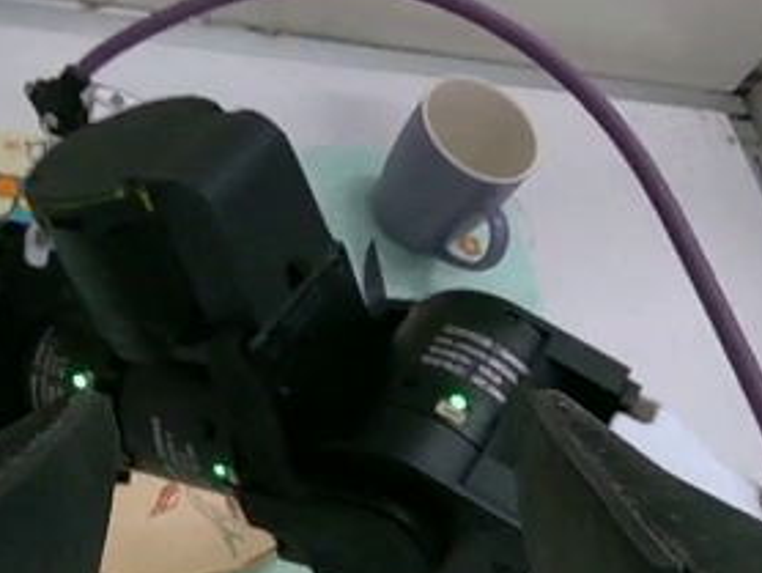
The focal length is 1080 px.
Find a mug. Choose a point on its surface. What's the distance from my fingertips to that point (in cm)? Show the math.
Where the fingertips would meet: at (308, 409), depth ≈ 14.9 cm
Mug: at (461, 154), depth ≈ 69.9 cm
Forward = object depth − fingertip depth = 69.9 − 14.9 = 55.0 cm
Right of the fingertips ≈ 7.8 cm
Down from the fingertips ≈ -10.6 cm
Total distance = √(forward² + right² + down²) = √(55.0² + 7.8² + (-10.6)²) = 56.6 cm
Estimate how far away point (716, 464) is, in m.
0.29
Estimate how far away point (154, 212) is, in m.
0.27
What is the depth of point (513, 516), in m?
0.26
